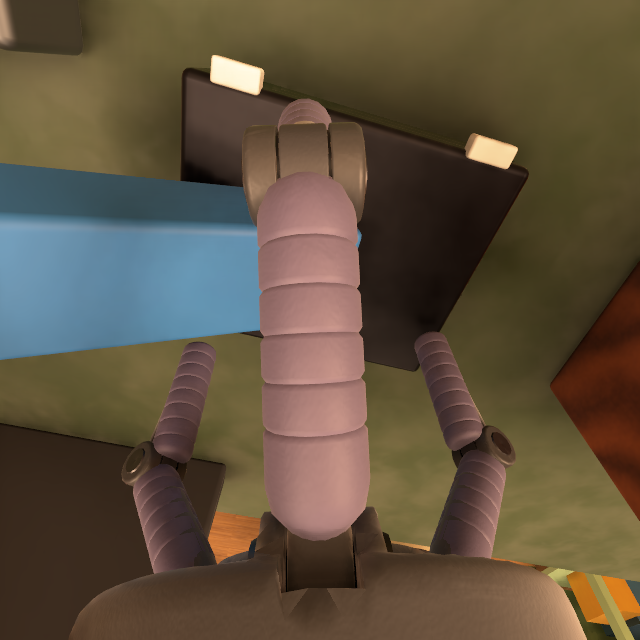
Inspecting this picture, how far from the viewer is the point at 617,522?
0.326 metres

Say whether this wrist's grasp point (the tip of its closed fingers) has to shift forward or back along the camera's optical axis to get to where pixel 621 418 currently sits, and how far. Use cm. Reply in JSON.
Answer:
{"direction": "forward", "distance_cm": 3.9}

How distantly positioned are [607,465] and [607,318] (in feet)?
0.249

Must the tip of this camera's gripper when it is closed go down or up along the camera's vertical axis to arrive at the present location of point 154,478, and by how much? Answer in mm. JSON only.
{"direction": "down", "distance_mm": 59}

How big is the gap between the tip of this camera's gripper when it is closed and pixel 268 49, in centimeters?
9.6

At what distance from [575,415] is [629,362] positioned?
0.045m

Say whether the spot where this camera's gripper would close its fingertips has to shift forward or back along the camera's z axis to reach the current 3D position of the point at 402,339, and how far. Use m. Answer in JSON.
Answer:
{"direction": "forward", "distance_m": 0.030}

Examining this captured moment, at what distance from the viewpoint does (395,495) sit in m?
0.316

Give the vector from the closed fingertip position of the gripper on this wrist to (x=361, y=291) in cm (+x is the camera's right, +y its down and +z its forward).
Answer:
(2.0, -0.2, 1.6)

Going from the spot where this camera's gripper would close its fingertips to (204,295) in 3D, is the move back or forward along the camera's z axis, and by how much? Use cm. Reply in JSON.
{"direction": "back", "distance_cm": 2.9}

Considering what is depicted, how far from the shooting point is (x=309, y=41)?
13.2 cm

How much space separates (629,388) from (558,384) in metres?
0.047

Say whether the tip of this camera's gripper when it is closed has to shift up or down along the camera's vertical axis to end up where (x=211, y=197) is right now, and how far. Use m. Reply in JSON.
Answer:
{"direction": "up", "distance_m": 0.028}

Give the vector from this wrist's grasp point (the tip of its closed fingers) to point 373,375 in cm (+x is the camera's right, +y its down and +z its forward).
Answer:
(3.8, 4.7, 9.8)

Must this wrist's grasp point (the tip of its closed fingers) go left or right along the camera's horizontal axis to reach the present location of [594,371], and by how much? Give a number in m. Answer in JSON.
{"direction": "right", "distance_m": 0.154}

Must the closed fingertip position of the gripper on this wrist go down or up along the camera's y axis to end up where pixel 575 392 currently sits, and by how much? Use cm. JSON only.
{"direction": "down", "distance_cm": 5.2}

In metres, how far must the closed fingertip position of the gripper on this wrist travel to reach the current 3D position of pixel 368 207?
0.038

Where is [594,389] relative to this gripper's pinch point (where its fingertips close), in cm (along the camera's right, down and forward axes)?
(15.3, 4.8, 5.7)

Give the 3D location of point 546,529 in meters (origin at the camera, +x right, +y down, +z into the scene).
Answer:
(0.222, 0.205, 0.339)

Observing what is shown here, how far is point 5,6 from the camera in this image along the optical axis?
101 mm
